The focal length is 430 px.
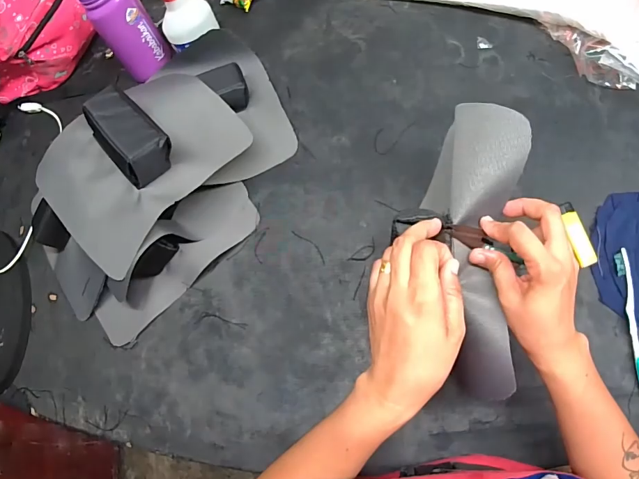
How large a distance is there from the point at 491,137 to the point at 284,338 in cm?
30.8

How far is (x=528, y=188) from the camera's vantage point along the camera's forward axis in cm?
48.2

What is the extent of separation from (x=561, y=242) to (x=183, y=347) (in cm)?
42.6

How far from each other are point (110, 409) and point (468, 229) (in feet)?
1.61

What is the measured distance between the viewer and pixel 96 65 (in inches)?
27.03

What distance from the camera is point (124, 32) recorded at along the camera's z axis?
533mm

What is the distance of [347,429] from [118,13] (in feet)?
1.96

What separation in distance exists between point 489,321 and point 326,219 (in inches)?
9.66

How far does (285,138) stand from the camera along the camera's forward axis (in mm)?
552

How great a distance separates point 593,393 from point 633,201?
289mm

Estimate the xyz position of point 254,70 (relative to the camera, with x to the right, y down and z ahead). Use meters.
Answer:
(-0.101, -0.241, 0.583)

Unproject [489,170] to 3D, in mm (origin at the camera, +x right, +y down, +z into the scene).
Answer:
(134, -56, 319)

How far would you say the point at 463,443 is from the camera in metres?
0.41

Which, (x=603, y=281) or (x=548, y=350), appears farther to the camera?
(x=603, y=281)

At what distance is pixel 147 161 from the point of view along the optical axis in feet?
1.45

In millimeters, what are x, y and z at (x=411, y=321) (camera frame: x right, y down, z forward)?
(62, 56, 284)

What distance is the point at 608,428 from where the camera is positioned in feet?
0.91

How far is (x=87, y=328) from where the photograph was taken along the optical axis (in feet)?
1.74

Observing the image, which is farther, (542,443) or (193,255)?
(193,255)

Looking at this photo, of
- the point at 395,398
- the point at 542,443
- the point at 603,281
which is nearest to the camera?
the point at 395,398

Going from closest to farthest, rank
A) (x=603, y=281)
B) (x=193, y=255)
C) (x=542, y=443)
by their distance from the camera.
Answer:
(x=542, y=443) < (x=603, y=281) < (x=193, y=255)

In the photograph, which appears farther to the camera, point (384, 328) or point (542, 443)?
point (542, 443)

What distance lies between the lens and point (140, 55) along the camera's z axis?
1.930ft
